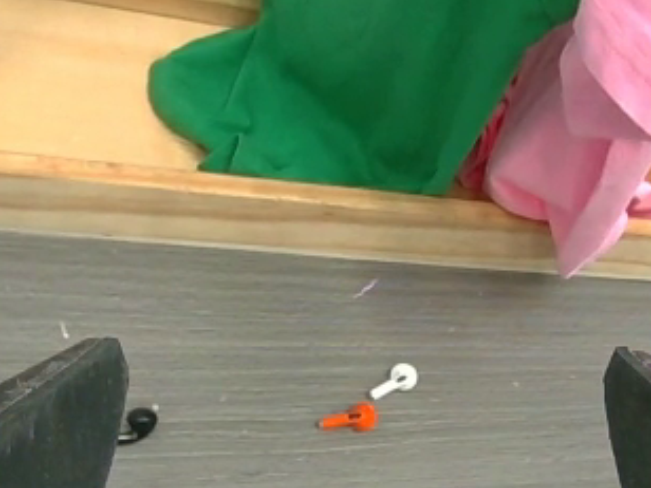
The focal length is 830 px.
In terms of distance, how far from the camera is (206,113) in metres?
0.565

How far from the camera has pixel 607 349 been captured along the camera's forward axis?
22.01 inches

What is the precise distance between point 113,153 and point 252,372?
17.8 centimetres

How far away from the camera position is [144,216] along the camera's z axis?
0.492 m

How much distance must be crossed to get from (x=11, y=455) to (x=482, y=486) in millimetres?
398

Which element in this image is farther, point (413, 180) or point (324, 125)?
point (324, 125)

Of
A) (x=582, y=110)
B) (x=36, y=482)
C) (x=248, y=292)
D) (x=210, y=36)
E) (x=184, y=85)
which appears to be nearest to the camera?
(x=36, y=482)

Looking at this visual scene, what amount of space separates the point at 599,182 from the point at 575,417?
161 mm

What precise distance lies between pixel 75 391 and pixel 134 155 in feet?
1.433

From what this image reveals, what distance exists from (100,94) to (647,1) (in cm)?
38.1

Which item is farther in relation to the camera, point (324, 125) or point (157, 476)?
point (324, 125)

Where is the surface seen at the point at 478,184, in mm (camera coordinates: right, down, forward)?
(108, -41, 578)

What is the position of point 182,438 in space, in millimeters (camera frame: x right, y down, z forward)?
(-74, 102, 436)

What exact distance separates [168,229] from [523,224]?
0.227 metres

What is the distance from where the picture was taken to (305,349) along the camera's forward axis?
492 mm

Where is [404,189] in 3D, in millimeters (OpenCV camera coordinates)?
(52, -35, 540)

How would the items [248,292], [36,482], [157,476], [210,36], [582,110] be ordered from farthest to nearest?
[210,36] → [248,292] → [157,476] → [582,110] → [36,482]

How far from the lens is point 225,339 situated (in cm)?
48.3

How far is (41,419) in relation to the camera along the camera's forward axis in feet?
0.373

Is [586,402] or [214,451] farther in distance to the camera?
[586,402]

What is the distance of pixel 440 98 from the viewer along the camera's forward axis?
0.479 metres

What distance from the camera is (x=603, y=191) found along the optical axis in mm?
426

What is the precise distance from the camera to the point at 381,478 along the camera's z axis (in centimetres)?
45.2
